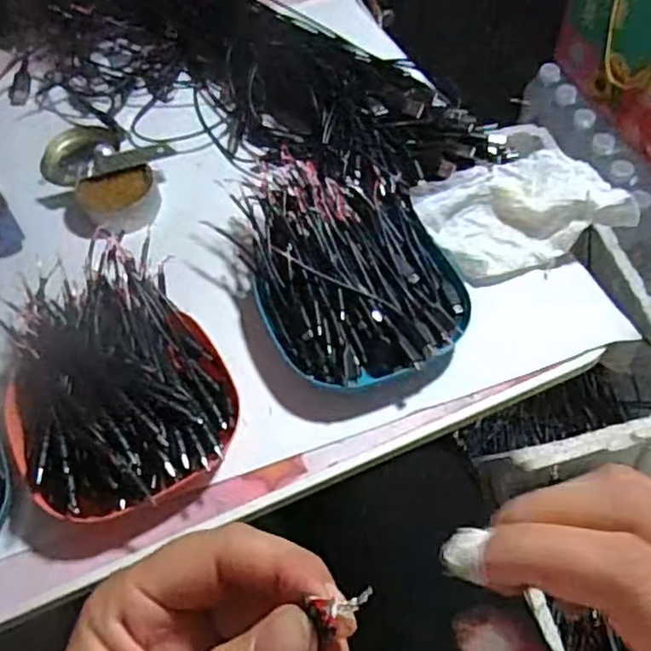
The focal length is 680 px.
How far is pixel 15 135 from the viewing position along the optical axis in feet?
2.058

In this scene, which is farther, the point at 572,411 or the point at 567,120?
the point at 567,120

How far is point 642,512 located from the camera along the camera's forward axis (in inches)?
6.70

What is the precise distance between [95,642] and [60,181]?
446mm

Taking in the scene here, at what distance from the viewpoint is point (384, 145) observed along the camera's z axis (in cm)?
54.3

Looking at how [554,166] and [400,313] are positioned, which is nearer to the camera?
[400,313]

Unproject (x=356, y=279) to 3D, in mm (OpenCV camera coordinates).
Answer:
(22, -32, 472)

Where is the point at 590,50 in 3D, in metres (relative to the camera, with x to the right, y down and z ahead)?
(0.376, -0.390, 0.964)

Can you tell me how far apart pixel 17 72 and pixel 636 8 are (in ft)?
2.470

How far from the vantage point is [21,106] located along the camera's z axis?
646 mm

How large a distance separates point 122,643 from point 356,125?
44.7cm

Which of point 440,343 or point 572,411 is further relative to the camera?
point 572,411

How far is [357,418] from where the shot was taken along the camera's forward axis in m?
0.455

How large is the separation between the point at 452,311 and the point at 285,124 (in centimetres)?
23.8

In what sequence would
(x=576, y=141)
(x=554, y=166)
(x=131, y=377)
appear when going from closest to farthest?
(x=131, y=377)
(x=554, y=166)
(x=576, y=141)

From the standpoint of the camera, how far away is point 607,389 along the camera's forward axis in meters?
0.912

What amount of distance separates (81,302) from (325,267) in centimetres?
16.9

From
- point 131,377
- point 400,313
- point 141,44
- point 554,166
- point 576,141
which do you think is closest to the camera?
point 131,377

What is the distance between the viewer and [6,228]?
53.4 centimetres

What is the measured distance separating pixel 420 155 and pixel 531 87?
2.230 feet

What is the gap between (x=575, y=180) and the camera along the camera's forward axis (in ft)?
1.655

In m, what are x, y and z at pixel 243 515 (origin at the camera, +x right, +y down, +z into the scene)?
(-0.052, 0.120, 0.428)

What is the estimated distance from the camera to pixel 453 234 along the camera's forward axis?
0.509m
